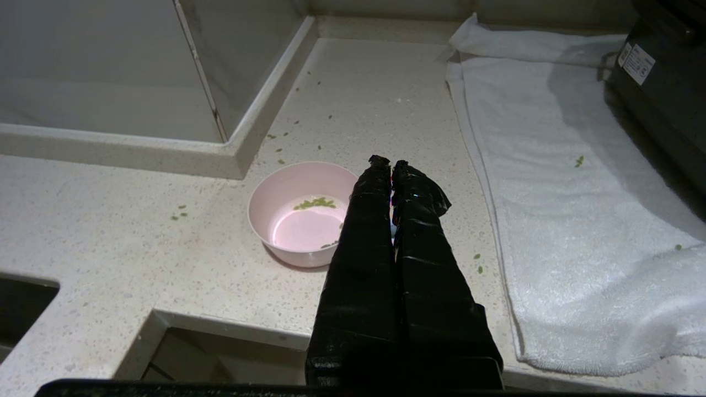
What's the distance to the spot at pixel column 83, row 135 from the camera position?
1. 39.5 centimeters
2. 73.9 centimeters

1

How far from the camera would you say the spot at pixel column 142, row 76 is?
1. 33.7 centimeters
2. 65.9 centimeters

1

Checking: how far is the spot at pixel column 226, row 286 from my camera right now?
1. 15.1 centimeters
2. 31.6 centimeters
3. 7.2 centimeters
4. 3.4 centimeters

2

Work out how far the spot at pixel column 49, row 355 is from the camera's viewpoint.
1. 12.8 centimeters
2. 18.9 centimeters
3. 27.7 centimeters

3

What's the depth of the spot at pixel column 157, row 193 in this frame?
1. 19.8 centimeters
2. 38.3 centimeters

2

